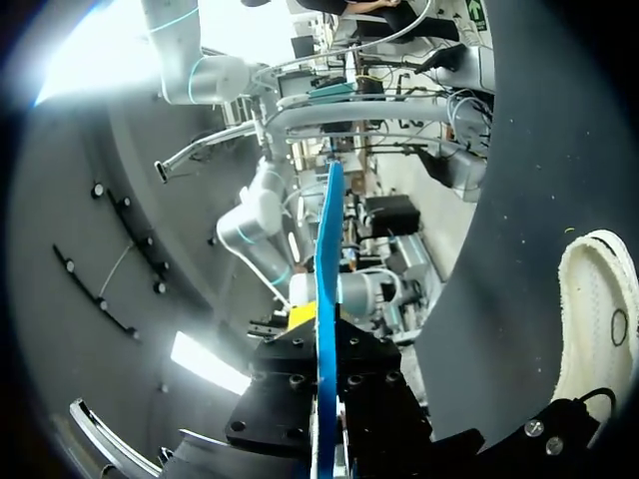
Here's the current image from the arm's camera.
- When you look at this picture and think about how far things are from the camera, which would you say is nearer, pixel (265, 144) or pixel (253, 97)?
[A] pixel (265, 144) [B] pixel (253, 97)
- [B] pixel (253, 97)
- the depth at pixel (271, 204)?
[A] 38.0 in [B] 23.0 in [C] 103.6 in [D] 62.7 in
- [B] 23.0 in
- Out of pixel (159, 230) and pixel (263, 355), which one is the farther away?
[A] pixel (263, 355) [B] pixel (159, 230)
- [B] pixel (159, 230)
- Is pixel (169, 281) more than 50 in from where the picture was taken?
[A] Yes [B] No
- [A] Yes
